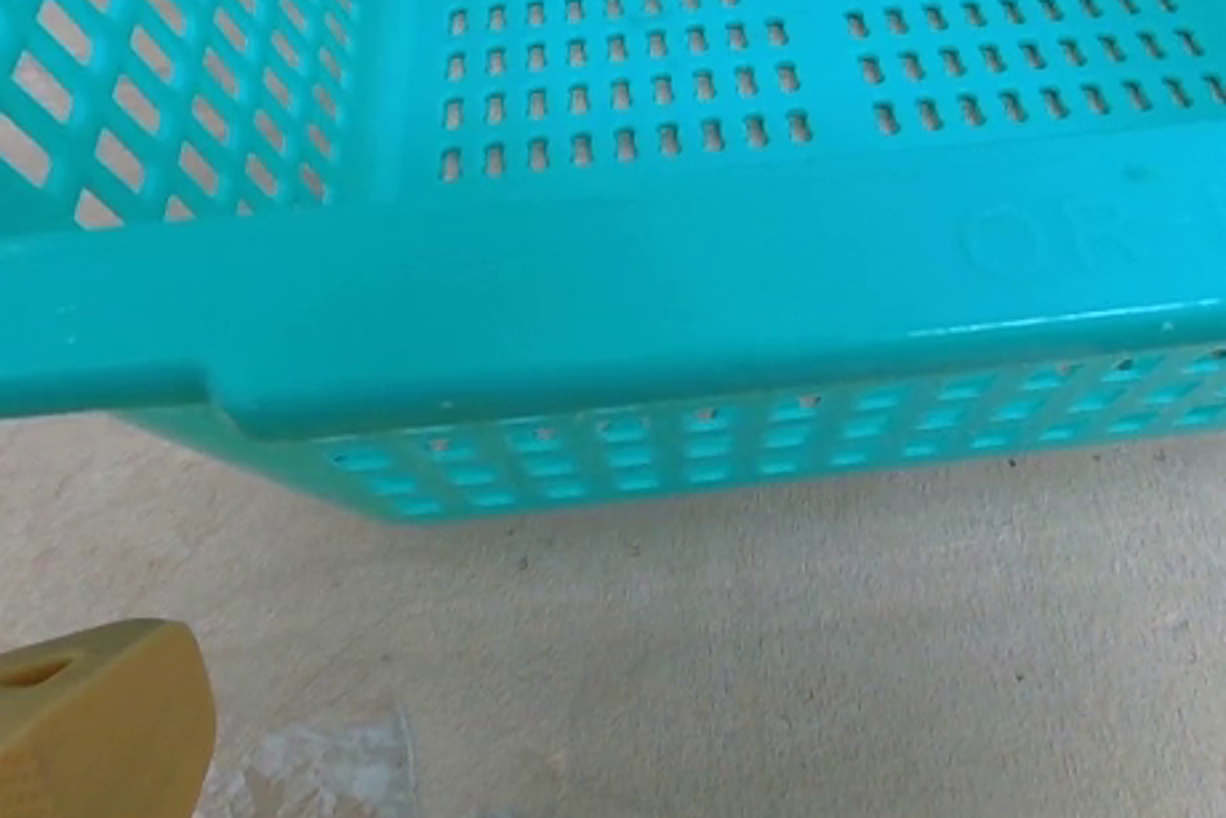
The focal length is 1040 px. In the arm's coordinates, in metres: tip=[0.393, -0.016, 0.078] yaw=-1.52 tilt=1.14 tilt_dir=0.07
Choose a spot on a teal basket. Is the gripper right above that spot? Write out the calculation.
Teal basket: pixel (451, 81)
Spot straight below the gripper: (712, 652)
Gap right in the picture ≈ -0.058 m
Gap up in the picture ≈ 0.141 m
Picture right, in the arm's axes = (cos(yaw), sin(yaw)) = (cos(-1.52), sin(-1.52)) = (0.051, -0.999)
Picture up, in the arm's axes = (-sin(yaw), cos(yaw)) = (0.999, 0.051)
Move = gap right * picture right + gap up * picture up = -0.058 * (0.051, -0.999) + 0.141 * (0.999, 0.051) = (0.138, 0.065) m
New position = tip + move = (0.393, -0.016) + (0.138, 0.065) = (0.531, 0.049) m
Length of the move = sqrt(0.138^2 + 0.065^2) = 0.153 m
Lined up (within 0.02 m)? 0.153 >= 0.02, so no
